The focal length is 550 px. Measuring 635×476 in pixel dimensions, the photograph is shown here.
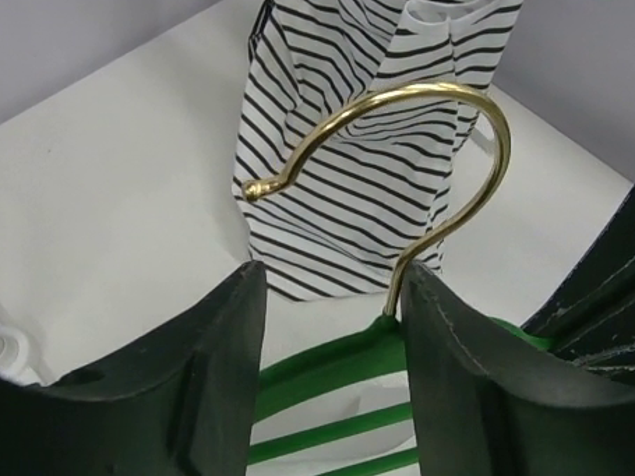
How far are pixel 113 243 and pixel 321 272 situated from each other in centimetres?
23.7

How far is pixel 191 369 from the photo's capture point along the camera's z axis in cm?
7.9

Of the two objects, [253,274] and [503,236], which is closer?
[253,274]

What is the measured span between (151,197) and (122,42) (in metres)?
0.251

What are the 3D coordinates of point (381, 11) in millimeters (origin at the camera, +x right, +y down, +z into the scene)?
(55, -195, 457)

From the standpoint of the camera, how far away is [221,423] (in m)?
0.088

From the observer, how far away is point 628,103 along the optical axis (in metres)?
0.702

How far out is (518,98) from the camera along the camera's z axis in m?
0.807

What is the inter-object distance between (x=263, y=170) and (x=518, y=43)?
432 mm

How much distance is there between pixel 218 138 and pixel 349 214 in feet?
0.670

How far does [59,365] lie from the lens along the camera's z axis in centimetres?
55.5

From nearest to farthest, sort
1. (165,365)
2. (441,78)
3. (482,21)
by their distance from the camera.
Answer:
(165,365) → (482,21) → (441,78)

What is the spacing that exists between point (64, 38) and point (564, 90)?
67.5 centimetres

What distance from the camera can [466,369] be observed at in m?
0.077

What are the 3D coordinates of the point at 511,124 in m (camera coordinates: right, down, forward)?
(0.272, -0.158, 0.749)

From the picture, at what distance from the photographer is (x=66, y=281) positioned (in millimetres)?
595

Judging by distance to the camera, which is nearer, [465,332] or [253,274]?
[465,332]

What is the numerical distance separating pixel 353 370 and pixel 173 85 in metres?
0.657

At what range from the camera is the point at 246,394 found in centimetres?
10.9

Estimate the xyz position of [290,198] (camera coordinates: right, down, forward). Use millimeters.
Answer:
(-30, -45, 628)

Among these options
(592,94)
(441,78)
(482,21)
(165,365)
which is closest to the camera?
(165,365)

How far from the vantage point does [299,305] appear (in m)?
0.604

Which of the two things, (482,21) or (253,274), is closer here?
(253,274)
